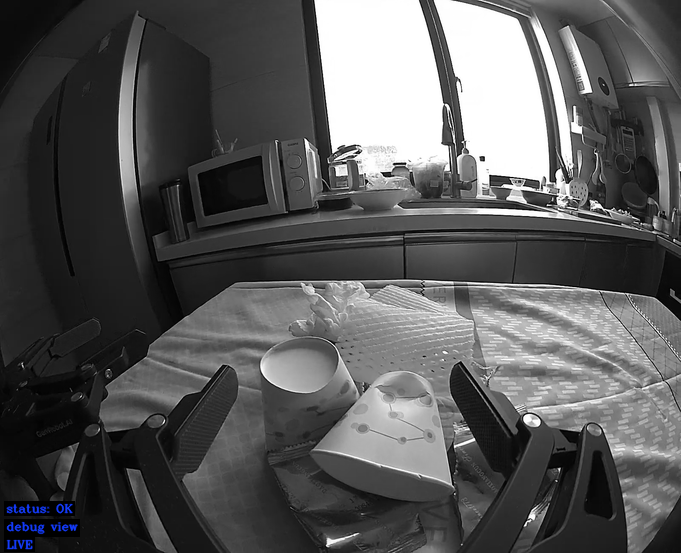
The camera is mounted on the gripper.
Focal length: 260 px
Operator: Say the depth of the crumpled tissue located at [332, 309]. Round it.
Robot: 26 cm
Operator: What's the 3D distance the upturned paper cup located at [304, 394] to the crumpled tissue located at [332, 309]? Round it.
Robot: 12 cm
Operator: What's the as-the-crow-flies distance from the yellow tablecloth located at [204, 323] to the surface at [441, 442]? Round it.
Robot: 37 cm
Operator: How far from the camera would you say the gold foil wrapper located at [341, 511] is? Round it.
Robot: 12 cm
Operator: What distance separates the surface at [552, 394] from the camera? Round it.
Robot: 18 cm
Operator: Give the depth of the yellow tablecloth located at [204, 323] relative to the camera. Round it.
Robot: 38 cm
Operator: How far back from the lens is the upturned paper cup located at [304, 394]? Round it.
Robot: 14 cm
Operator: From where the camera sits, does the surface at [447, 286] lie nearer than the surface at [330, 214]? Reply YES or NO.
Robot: YES
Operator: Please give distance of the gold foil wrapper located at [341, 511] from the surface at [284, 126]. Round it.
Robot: 131 cm
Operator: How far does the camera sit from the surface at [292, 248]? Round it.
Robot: 67 cm
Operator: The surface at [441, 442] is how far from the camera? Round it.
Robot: 13 cm
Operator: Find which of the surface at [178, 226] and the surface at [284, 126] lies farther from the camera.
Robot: the surface at [284, 126]
